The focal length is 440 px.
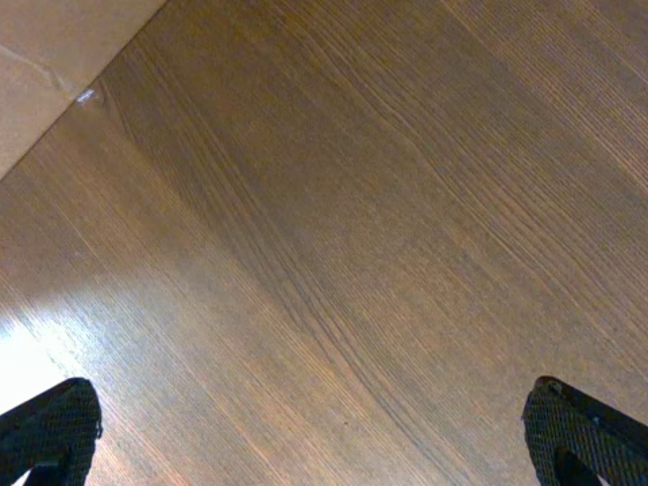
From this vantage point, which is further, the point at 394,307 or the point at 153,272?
the point at 153,272

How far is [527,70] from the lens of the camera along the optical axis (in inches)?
14.11

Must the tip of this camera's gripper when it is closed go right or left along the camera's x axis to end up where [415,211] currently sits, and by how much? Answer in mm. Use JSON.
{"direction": "right", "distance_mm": 78}

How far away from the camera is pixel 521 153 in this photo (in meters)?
0.357

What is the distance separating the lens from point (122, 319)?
15.79 inches

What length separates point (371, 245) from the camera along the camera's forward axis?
37.1 centimetres

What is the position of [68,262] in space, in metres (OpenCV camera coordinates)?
(-0.244, 0.019, 0.411)

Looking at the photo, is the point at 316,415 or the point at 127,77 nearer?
the point at 316,415

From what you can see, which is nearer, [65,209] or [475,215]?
[475,215]

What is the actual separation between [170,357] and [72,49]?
28.5 centimetres

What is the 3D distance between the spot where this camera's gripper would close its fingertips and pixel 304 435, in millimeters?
307

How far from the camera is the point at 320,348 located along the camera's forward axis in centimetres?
37.4

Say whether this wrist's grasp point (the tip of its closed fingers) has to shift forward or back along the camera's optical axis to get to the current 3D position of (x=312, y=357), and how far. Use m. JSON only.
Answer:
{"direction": "forward", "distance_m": 0.279}

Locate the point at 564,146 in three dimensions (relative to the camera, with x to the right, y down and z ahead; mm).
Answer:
(193, -77, 352)

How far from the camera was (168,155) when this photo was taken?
40.0cm

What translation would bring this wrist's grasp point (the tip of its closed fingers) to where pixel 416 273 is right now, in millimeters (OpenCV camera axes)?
(79, -9, 270)

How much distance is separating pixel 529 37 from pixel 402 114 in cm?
11.9

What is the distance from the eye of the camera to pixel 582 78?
352 mm

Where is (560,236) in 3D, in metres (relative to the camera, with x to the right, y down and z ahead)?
(0.189, -0.005, 0.350)

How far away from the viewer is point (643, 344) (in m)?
0.339

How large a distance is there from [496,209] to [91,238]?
364mm

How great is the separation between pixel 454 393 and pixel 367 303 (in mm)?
101

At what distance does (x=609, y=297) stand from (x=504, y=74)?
0.646 ft

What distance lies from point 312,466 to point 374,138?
284 mm

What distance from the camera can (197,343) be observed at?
15.34 inches
